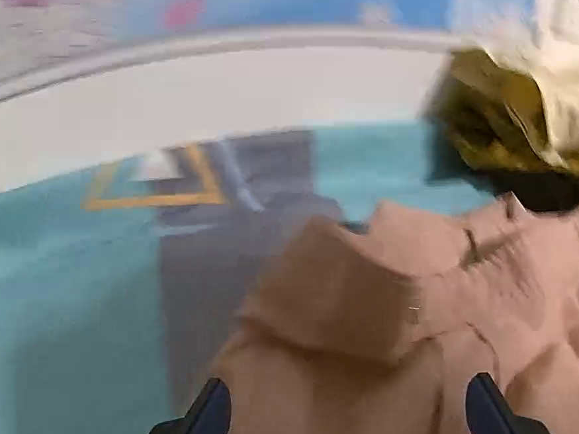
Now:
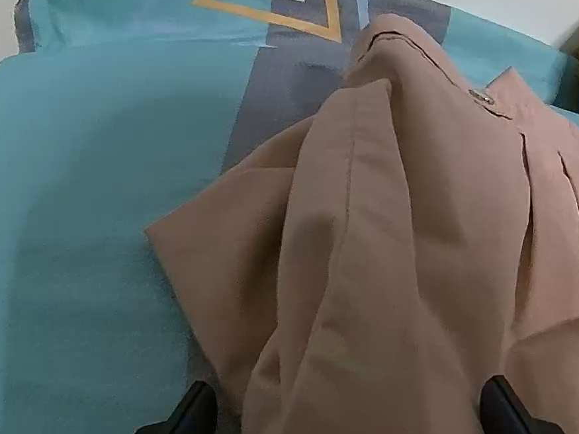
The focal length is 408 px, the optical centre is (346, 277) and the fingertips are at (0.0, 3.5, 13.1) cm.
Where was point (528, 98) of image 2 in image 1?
[407, 218]
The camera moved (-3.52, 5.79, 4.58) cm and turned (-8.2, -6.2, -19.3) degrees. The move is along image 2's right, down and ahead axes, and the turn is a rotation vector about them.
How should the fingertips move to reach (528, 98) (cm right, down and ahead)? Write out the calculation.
Same point in image 1: (407, 218)
Lens distortion: too large to triangulate
Depth by eye: about 22.0 cm
Right of the camera: about 11.4 cm
Down from the camera: about -11.2 cm
From the fingertips = (right, down, depth) - fingertips = (11.4, -11.2, 22.0) - (0.0, 3.5, 13.1) = (11.4, -14.7, 8.9) cm
Would the fingertips close on that exact spot? no
